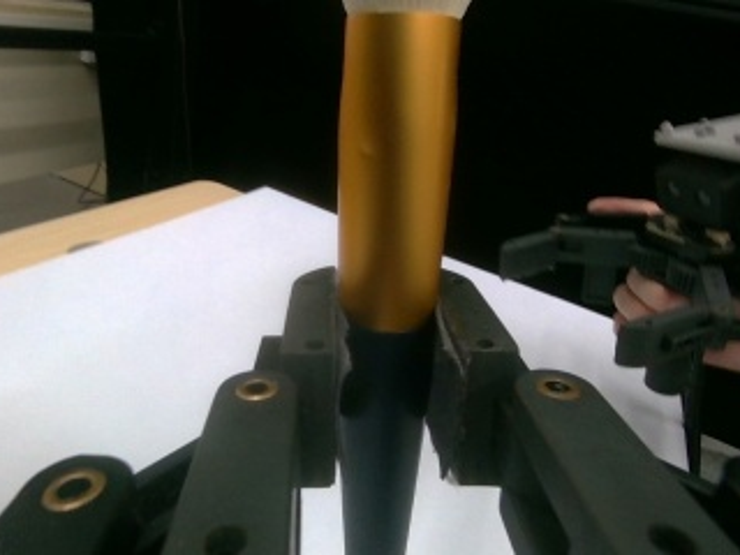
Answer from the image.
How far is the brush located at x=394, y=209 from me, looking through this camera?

About 83 mm from the camera.

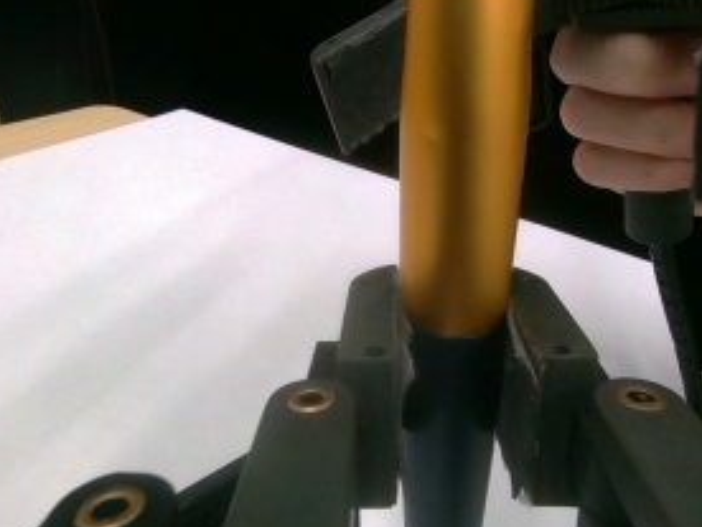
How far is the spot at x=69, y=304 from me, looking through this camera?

About 301 mm from the camera.

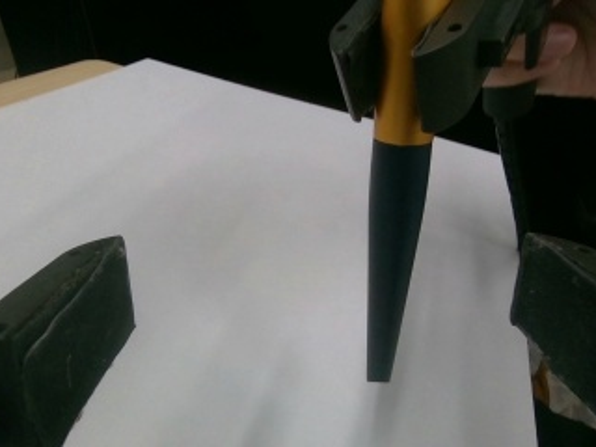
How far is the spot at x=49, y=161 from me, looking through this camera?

About 330 mm from the camera.

